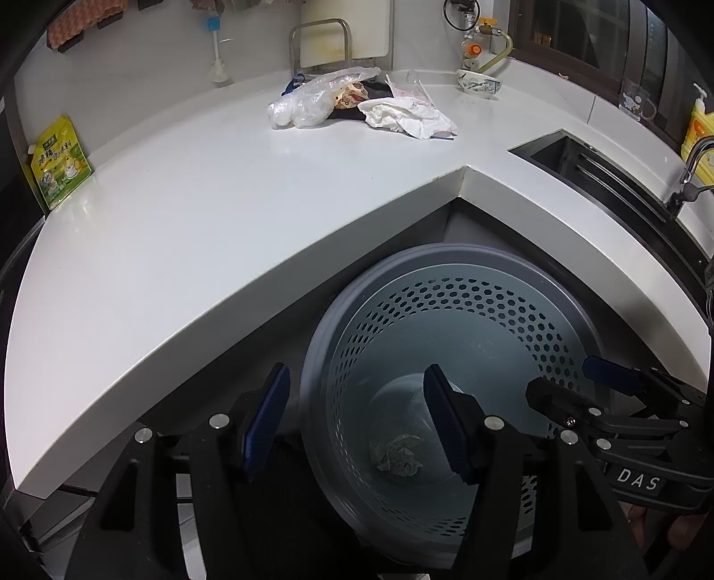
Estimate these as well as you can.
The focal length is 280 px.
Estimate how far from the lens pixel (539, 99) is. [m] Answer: 0.452 m.
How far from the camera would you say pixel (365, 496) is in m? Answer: 0.153 m.
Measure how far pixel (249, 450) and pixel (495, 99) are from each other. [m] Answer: 0.810 m.
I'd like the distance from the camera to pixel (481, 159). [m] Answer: 0.223 m.
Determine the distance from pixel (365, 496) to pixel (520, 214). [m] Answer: 0.255 m.
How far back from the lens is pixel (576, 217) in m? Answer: 0.176 m.
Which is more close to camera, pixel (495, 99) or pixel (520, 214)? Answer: Pixel (520, 214).
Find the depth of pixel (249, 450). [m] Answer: 0.065 m.
